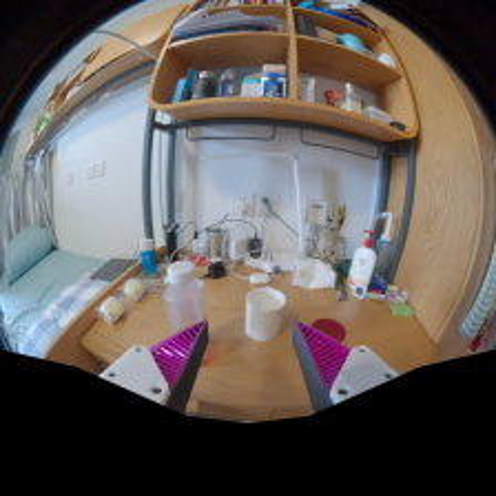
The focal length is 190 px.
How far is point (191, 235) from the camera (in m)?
0.77
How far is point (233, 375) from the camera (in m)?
0.28
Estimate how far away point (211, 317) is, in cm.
42.1
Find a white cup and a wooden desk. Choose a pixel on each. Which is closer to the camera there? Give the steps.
White cup: at (264, 313), depth ≈ 32.9 cm
Wooden desk: at (244, 377), depth ≈ 27.8 cm
Comparison: 27.8 < 32.9
Closer: wooden desk
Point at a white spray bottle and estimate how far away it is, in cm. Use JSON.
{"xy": [362, 269], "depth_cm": 50.7}
